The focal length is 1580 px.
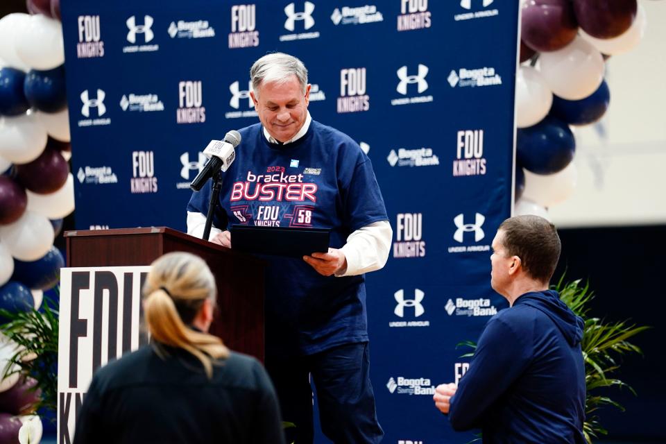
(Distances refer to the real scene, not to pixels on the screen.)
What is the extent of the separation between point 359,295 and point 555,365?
119cm

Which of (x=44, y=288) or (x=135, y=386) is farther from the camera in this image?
(x=44, y=288)

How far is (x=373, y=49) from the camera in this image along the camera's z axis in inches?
419

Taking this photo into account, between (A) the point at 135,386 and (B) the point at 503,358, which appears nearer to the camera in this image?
(A) the point at 135,386

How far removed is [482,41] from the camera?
1006 cm

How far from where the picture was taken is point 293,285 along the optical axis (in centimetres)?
555

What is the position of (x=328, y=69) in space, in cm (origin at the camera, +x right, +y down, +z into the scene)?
(-3, -104, 1081)

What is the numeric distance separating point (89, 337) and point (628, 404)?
33.9ft

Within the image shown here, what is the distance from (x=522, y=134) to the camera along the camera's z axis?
10.5 metres

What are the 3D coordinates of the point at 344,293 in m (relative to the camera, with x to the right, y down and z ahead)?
(0.04, 0.26, 5.64)

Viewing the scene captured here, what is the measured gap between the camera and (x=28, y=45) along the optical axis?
38.0ft

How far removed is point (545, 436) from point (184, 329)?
5.30ft

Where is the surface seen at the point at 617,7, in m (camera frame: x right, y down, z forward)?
(1.75, -1.31, 9.72)

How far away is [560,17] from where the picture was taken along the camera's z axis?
9.90 m

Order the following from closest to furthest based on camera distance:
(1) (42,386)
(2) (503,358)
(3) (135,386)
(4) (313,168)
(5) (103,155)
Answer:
(3) (135,386) → (2) (503,358) → (4) (313,168) → (1) (42,386) → (5) (103,155)

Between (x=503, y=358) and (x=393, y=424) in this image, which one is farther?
(x=393, y=424)

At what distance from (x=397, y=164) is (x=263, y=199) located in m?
4.96

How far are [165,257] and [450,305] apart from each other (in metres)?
6.86

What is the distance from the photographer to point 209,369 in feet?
10.8

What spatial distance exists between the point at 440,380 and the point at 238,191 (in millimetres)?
4815

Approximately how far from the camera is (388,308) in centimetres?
1046

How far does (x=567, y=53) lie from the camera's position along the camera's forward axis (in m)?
10.1

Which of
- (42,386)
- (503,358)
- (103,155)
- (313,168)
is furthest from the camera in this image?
(103,155)
